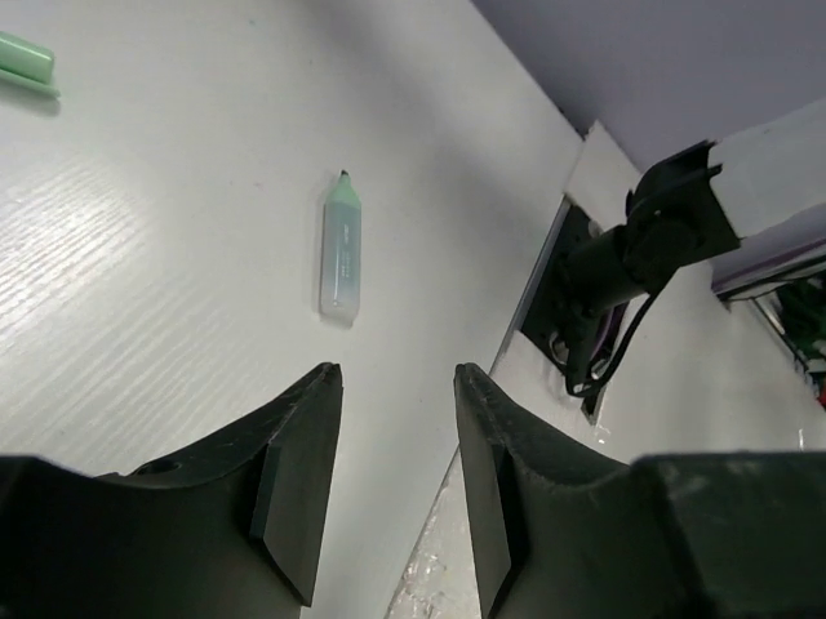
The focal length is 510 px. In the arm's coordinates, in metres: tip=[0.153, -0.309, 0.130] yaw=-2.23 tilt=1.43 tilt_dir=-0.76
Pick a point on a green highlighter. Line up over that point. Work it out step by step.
Green highlighter: pixel (27, 63)
Where the gripper would land: (250, 454)
Offset right in the image: about -0.135 m
Offset up in the image: about 0.148 m
Image right, in the arm's axes = (cos(yaw), sin(yaw)) = (cos(-2.23), sin(-2.23)) = (-0.612, -0.790)
Image up, in the arm's axes = (-sin(yaw), cos(yaw)) = (0.790, -0.612)
Move = offset right * image right + offset up * image up = -0.135 * (-0.612, -0.790) + 0.148 * (0.790, -0.612) = (0.200, 0.016) m
Goal = tip + move = (0.153, -0.309) + (0.200, 0.016) = (0.353, -0.293) m
Distance to move = sqrt(0.200^2 + 0.016^2) = 0.201 m
Already lined up (within 0.02 m)? 0.201 >= 0.02, so no
